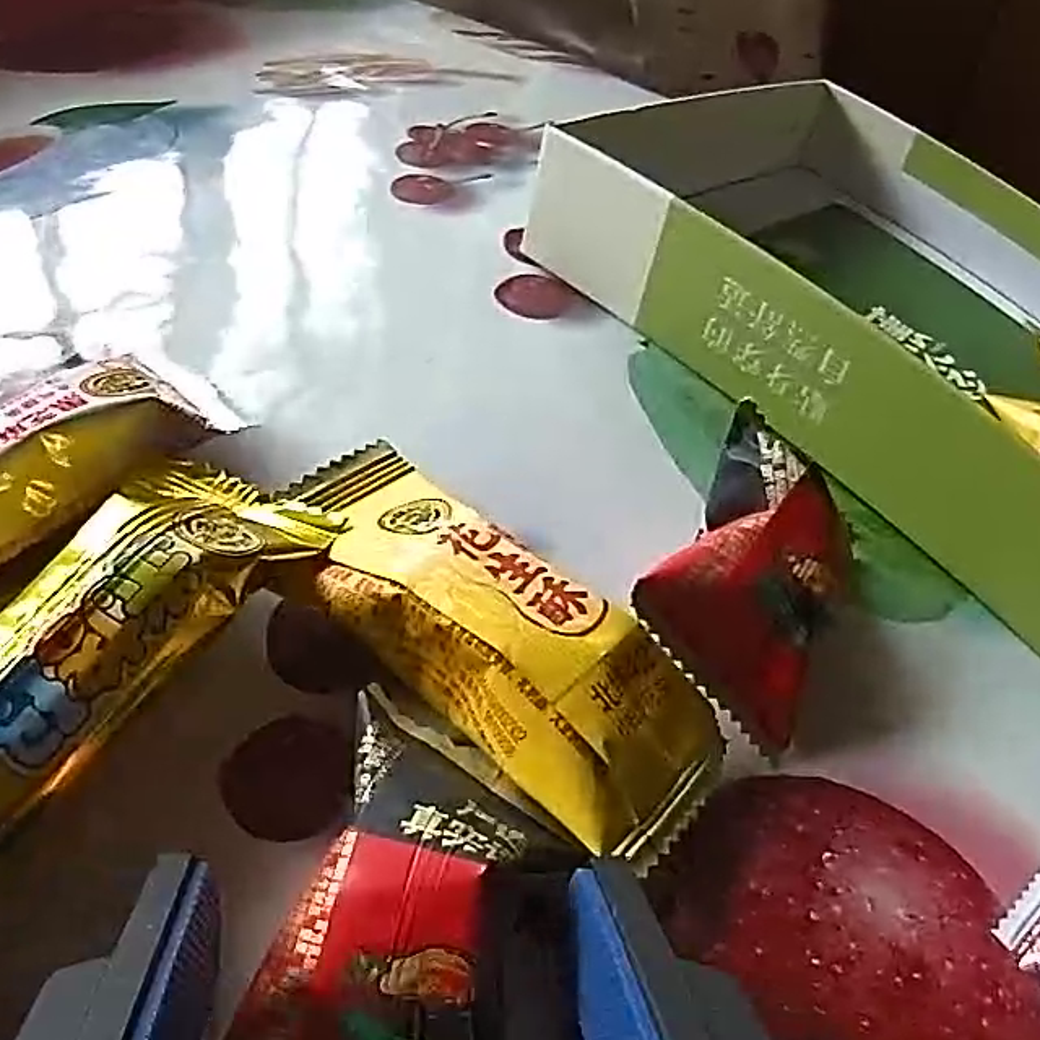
Q1. Looking at the gold peanut-crisp packet @ (522, 645), how wide is it? I need it in centimetres. No need to be exact. Don't use digits.
A1. Three centimetres

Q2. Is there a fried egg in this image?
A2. No

Q3. Point to a red wrapper.
A3. (392, 1035)

